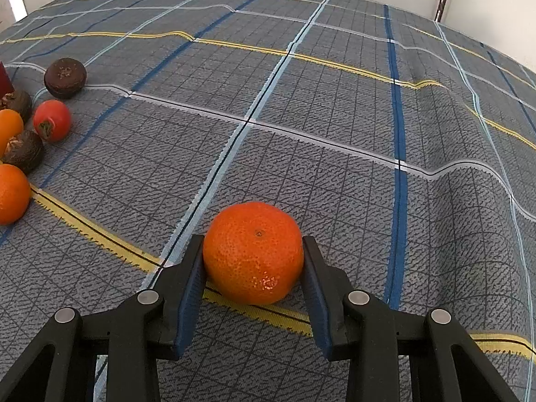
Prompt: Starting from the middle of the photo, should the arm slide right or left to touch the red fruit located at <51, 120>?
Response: left

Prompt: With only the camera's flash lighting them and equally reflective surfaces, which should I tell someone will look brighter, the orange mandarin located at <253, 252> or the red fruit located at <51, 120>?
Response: the orange mandarin

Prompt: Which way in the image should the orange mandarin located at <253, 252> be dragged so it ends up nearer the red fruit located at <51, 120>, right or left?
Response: left

